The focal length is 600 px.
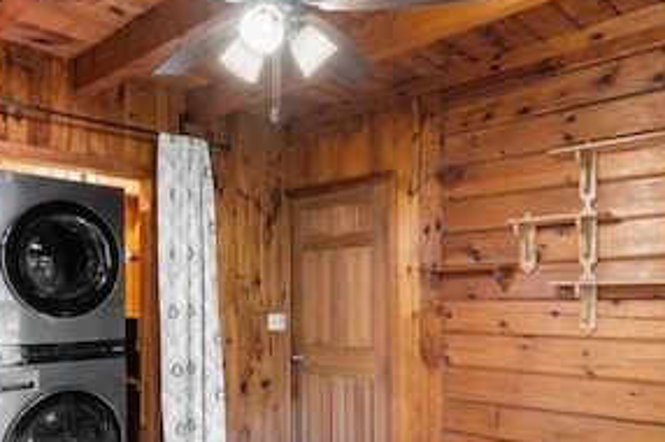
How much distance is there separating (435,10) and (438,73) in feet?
2.80

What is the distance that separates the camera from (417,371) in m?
3.60

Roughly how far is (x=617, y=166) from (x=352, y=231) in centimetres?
159

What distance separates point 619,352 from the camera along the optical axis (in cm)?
295

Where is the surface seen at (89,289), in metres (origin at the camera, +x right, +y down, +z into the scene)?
(-1.25, 0.36, 2.97)

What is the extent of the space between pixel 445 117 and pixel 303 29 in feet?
6.07

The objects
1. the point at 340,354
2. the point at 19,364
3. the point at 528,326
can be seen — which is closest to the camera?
the point at 19,364

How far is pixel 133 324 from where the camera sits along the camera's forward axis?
389 centimetres

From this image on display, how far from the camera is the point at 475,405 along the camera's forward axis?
3.37m

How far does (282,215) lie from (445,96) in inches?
54.5

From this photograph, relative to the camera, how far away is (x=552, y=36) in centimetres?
321

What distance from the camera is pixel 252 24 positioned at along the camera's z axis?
1747mm

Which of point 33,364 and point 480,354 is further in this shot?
point 480,354

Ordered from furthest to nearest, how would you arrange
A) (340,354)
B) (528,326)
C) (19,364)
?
1. (340,354)
2. (528,326)
3. (19,364)

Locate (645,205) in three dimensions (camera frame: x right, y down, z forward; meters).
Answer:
(1.43, -0.05, 2.96)

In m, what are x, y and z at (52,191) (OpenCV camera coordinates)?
(-1.36, -0.13, 2.85)

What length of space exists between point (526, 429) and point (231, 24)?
2.48 meters

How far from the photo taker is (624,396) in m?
2.91

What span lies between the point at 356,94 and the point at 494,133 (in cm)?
89

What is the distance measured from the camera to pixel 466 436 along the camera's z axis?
11.1ft

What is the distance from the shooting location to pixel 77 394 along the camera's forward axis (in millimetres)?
2846

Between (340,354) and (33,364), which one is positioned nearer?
(33,364)

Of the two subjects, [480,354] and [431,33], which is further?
[480,354]
